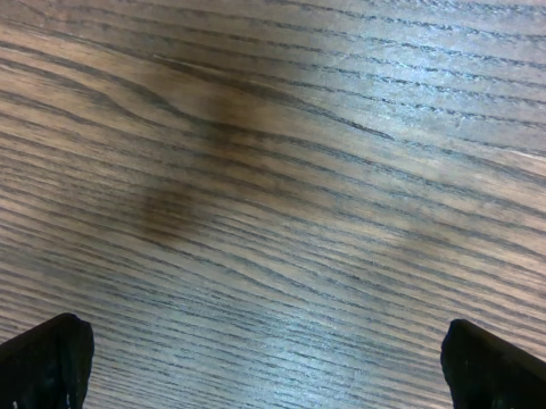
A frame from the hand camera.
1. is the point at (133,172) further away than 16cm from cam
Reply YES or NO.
NO
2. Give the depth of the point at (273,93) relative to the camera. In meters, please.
0.110m
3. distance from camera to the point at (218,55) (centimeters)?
10.8cm
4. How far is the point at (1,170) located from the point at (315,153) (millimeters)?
103mm
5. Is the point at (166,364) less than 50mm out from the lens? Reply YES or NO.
NO
